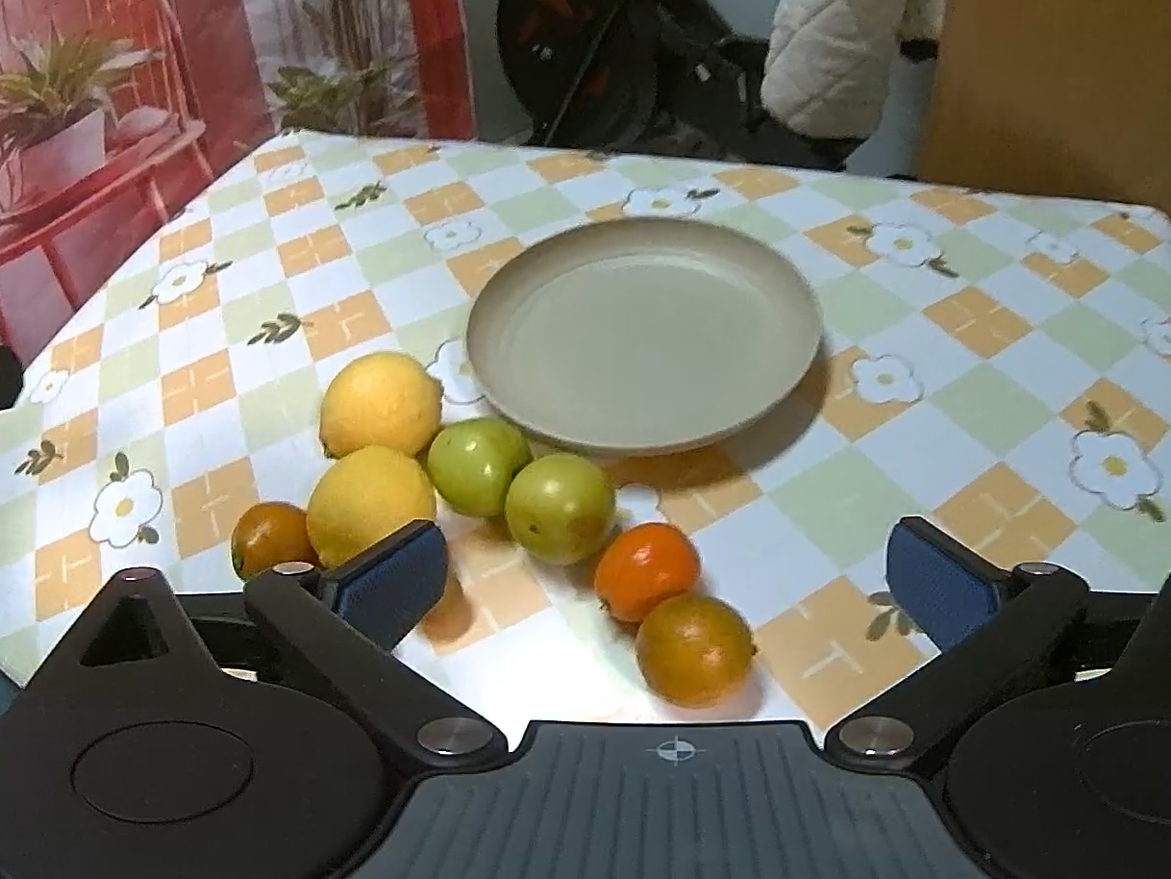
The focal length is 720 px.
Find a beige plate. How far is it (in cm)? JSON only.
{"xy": [622, 334], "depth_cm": 41.3}
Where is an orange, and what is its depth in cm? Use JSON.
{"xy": [649, 565], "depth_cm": 27.5}
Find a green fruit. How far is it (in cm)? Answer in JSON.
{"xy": [478, 456], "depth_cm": 30.6}
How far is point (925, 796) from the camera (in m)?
0.049
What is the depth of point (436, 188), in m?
0.564
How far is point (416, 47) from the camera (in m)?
1.111
